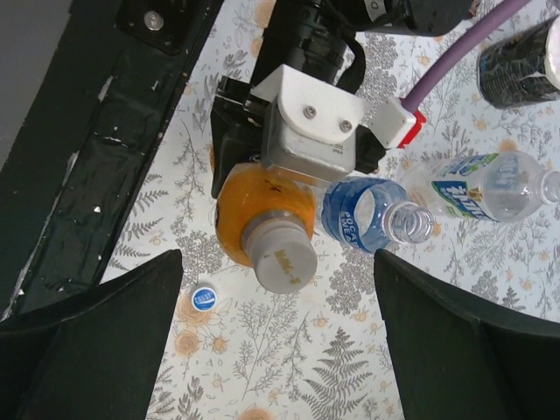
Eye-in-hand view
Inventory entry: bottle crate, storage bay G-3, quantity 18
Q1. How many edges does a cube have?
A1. Twelve edges

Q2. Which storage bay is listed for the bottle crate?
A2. The bottle crate is listed in storage bay G-3.

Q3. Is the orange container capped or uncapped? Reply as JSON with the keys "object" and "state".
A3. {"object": "orange container", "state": "capped"}

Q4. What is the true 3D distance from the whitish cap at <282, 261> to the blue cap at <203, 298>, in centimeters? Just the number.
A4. 26.2

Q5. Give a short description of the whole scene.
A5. A robot's gripper is at an orange container on a surface with a floral and fern pattern. Two clear plastic bottles, a dark can-like container and a small loose blue disc are nearby. The dark fingers of the camera's own gripper show at the lower edges.

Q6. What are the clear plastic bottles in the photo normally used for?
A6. They are normally used for holding drinks such as water.

